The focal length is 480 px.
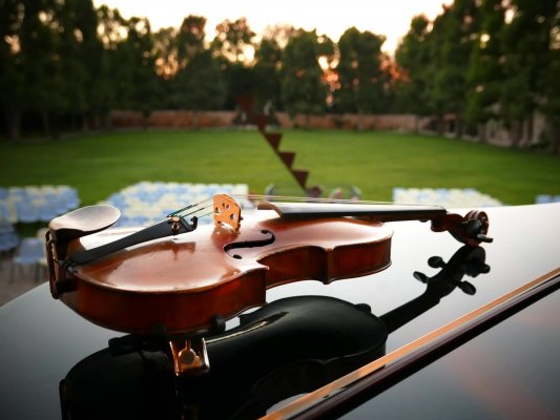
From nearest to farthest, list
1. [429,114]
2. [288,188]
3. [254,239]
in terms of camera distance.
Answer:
[254,239] → [288,188] → [429,114]

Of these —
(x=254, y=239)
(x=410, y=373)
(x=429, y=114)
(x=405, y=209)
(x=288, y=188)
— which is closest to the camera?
(x=410, y=373)

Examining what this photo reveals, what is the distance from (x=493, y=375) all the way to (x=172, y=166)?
710 inches

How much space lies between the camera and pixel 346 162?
65.7ft

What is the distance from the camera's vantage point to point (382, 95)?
42.6 m

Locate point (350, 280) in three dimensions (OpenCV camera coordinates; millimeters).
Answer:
(256, 258, 1757)

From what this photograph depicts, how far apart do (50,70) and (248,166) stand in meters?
11.5

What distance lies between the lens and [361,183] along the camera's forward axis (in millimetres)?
14302

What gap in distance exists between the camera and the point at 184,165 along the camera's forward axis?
61.2 ft

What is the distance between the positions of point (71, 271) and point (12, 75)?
21.6 m

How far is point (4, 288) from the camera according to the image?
4.98m

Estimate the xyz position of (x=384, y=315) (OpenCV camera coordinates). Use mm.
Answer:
(302, 306, 1403)

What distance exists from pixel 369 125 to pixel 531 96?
2417 centimetres

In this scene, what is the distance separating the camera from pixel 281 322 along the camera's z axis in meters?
1.35

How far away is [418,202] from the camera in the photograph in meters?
7.35

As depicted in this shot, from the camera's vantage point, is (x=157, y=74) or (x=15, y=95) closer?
(x=15, y=95)

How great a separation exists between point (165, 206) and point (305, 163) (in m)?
13.6

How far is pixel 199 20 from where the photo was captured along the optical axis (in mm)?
43008

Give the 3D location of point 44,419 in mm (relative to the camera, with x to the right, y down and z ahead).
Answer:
(-470, 418, 965)

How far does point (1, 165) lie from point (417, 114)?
28.4m

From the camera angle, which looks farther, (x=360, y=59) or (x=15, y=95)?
(x=360, y=59)

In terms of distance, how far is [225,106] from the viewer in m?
43.1
